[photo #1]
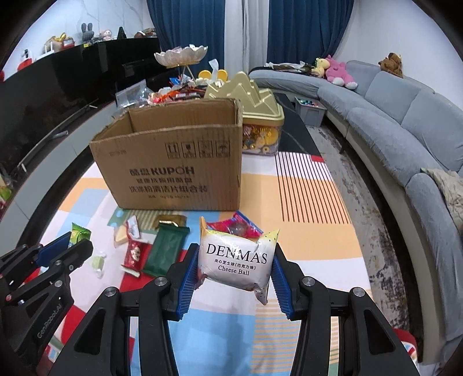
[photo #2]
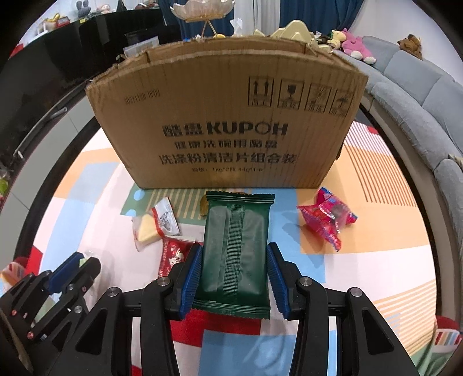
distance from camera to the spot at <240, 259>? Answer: 11.1 cm
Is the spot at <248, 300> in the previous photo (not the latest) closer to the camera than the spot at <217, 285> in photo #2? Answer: no
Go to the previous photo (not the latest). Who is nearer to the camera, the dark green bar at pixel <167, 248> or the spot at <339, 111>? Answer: the dark green bar at pixel <167, 248>
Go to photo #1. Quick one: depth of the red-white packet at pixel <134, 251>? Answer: 22.6 cm
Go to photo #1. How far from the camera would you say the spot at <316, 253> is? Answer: 24.4 cm
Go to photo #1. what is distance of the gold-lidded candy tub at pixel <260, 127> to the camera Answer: 37.0 cm
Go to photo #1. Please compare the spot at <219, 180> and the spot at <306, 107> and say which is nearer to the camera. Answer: the spot at <219, 180>
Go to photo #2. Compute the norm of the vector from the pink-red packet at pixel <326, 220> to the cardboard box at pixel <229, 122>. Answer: 11.9 cm
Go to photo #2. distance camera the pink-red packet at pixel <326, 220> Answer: 14.5 cm
